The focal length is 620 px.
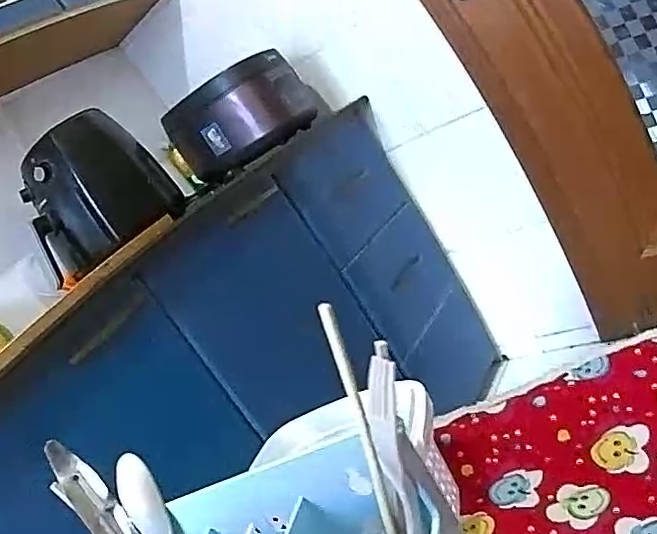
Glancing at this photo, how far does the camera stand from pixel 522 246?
144.8 centimetres

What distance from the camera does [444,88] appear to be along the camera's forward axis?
1.34 metres

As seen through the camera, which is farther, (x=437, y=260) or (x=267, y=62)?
(x=437, y=260)

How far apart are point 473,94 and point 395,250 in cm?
40.3

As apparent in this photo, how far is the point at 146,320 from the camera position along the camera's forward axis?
0.87 m

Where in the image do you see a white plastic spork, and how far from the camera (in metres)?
(386, 419), 0.222 metres

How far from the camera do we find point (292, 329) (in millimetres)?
1077

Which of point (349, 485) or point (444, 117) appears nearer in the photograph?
point (349, 485)

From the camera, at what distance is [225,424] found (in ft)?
2.98

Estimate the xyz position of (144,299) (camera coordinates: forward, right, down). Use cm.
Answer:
(87.5, -26.8, 4.0)

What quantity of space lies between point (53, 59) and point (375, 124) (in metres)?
0.80

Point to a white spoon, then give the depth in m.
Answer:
(148, 505), 0.291 m

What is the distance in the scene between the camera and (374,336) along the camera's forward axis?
1.24 meters

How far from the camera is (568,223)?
132.5 centimetres

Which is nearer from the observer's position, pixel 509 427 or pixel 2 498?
pixel 509 427

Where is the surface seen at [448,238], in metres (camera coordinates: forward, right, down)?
(1.533, 0.298, -0.080)

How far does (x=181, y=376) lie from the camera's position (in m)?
0.88

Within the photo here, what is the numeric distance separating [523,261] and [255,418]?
2.716ft

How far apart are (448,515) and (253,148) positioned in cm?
112.5
